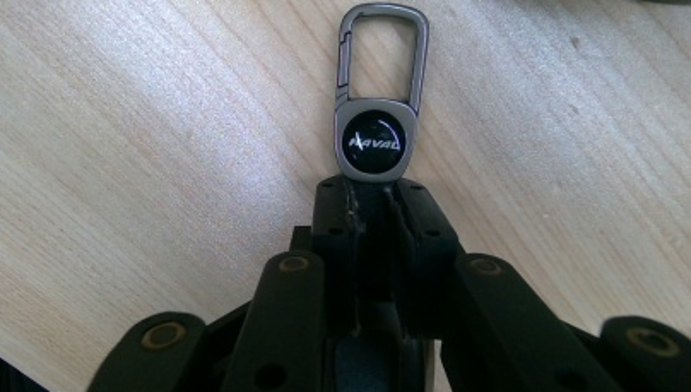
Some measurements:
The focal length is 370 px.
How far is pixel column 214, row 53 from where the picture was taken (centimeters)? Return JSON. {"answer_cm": 9.4}
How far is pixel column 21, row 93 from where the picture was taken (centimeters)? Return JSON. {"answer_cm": 9.6}
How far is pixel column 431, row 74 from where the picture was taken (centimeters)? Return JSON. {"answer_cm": 9.6}
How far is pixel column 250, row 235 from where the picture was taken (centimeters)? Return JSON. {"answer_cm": 11.0}
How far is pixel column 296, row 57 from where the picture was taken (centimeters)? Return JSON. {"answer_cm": 9.4}
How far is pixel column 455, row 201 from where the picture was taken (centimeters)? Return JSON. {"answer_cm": 10.7}
